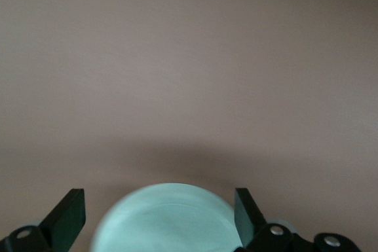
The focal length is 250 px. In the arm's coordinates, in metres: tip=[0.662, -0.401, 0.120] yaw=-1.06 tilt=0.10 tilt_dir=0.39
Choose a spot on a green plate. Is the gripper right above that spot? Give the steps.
Green plate: at (166, 222)
Going straight down, the gripper lands at: (165, 153)
Gap right in the image ≈ 0.000 m
Gap up in the image ≈ -0.076 m
Image right, in the arm's axes = (cos(yaw), sin(yaw)) = (cos(-1.06), sin(-1.06)) = (0.489, -0.872)
Image up, in the arm's axes = (-sin(yaw), cos(yaw)) = (0.872, 0.489)
Move = gap right × image right + gap up × image up = 0.000 × (0.489, -0.872) + (-0.076) × (0.872, 0.489) = (-0.066, -0.037) m
Target = tip + move = (0.662, -0.401) + (-0.066, -0.037) = (0.596, -0.438) m
Length of the move = √((-0.066)² + (-0.037)²) = 0.076 m
Lined up (within 0.02 m)? 0.076 ≥ 0.02, so no
